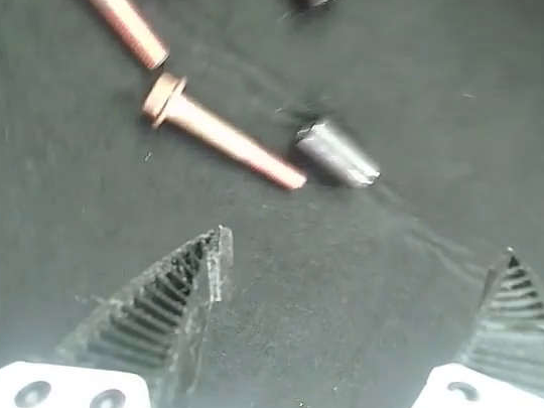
Please, the length of the black sleeve?

About 42 mm.

How far is the black sleeve at (336, 154) from the copper bolt at (221, 132)?

About 53 mm.

Does the black sleeve fit in 31 mm of space side to side?

Yes.

